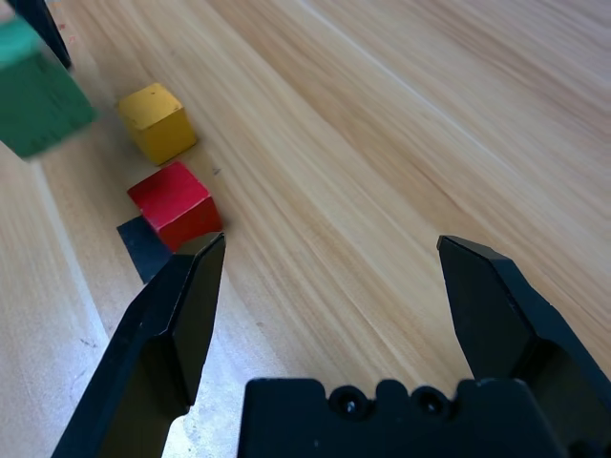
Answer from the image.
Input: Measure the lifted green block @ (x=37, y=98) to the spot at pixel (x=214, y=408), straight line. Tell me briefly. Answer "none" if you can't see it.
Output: Straight line: 17.4 centimetres.
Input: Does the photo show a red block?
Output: Yes
